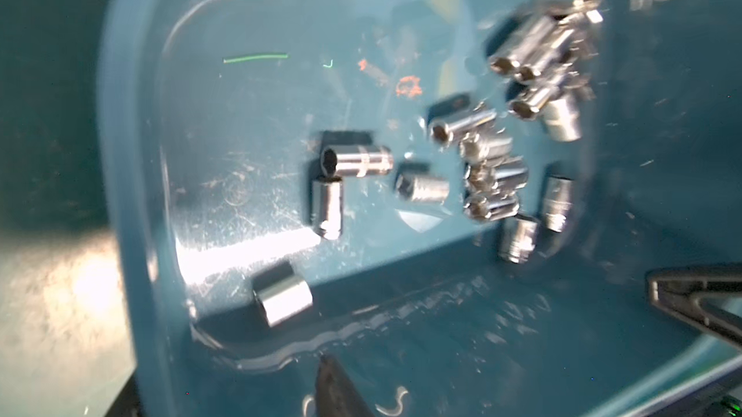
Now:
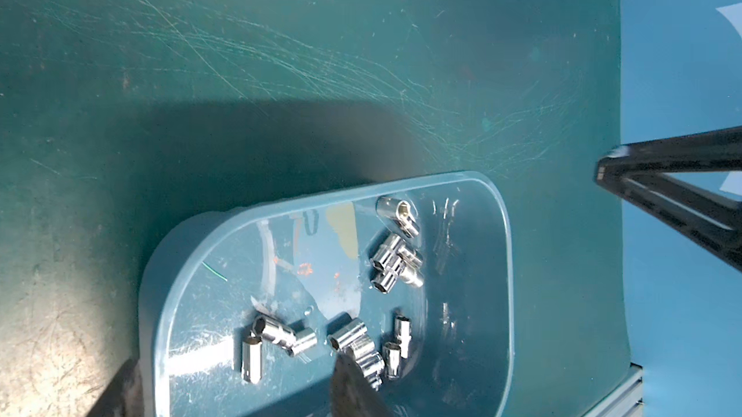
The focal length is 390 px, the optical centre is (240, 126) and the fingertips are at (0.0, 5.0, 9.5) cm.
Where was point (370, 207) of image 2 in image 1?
out of view
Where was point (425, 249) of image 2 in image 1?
[603, 74]
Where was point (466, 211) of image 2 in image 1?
[704, 0]
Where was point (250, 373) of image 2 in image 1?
[327, 226]
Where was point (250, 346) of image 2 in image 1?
[326, 186]
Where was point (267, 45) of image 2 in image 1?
out of view
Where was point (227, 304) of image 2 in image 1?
[282, 125]
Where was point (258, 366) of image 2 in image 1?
[337, 218]
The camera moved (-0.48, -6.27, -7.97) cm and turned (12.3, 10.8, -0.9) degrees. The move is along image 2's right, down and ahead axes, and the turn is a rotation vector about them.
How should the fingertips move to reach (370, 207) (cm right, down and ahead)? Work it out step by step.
Same point in image 1: out of view, so can't triangulate
Estimated depth ≈ 27.5 cm
Right of the camera ≈ 9.2 cm
Down from the camera ≈ 5.3 cm
From the fingertips = (right, down, depth) - fingertips = (9.2, 5.3, 27.5) - (0.0, 5.0, 9.5) = (9.2, 0.3, 18.0) cm
Would the fingertips close on that exact spot? no
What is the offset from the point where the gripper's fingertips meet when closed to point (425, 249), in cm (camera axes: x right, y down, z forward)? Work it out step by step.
Same point in image 1: (603, 74)
Lens distortion: small, but non-square pixels can throw off triangulation
Estimated depth ≈ 30.0 cm
Right of the camera ≈ 14.3 cm
Down from the camera ≈ 8.8 cm
From the fingertips = (right, down, depth) - fingertips = (14.3, 8.8, 30.0) - (0.0, 5.0, 9.5) = (14.3, 3.8, 20.5) cm
Would the fingertips close on that exact spot? no
